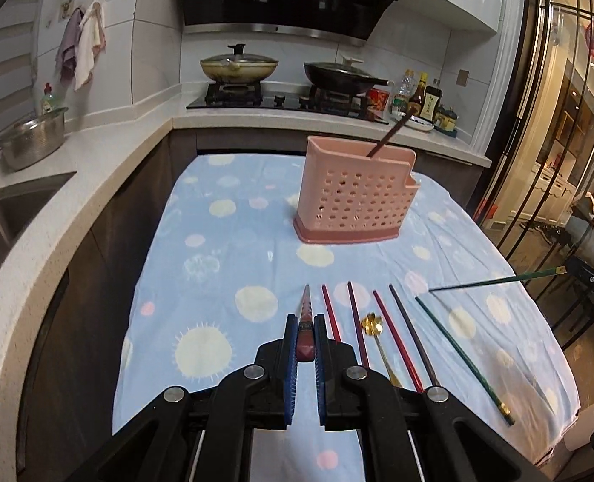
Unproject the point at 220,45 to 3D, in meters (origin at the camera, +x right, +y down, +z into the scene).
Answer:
(-0.387, -0.980, 1.002)

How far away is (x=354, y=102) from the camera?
1046 mm

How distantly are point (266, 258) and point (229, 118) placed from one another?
58.7 cm

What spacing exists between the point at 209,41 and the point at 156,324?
133.9 cm

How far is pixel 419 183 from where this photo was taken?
38.6cm

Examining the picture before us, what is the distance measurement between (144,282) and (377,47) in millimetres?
1501

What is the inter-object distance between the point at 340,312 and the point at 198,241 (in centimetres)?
22.2

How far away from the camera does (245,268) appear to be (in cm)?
33.8

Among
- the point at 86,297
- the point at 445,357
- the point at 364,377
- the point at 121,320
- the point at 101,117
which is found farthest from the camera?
the point at 101,117

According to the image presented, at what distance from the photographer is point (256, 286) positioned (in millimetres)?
318

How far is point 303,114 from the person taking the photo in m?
0.83

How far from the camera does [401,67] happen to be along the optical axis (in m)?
1.17

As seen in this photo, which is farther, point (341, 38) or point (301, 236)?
point (341, 38)

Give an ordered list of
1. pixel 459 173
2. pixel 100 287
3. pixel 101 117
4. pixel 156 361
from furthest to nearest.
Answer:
pixel 459 173 → pixel 101 117 → pixel 100 287 → pixel 156 361

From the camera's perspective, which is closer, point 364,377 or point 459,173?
point 364,377

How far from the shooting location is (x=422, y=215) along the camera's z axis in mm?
521

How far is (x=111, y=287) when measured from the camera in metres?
0.42

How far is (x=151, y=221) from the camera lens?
651mm

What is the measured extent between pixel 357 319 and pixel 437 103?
124.8 centimetres

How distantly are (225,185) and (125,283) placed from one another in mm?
315

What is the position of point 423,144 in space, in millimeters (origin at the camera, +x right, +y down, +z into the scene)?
(481, -379, 876)

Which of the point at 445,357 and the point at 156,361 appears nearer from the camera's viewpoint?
the point at 156,361

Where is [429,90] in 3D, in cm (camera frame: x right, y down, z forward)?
(64.3, -75.7, 102.6)
